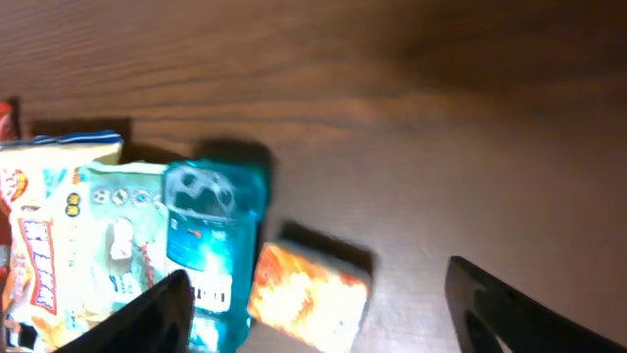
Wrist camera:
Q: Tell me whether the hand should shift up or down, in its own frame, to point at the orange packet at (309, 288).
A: Down
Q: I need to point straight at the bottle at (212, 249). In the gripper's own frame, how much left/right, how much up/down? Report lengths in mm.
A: Left 63 mm, down 54 mm
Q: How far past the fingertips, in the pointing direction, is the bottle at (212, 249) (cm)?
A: 9.0 cm
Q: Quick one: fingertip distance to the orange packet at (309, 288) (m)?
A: 0.099 m
